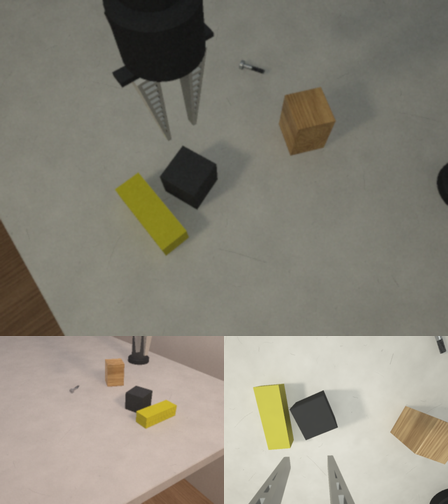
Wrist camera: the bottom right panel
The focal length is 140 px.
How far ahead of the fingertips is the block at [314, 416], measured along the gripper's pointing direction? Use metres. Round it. 0.10
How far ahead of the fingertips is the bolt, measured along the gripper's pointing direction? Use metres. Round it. 0.14
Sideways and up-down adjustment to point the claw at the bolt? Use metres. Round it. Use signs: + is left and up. -0.19, 0.12
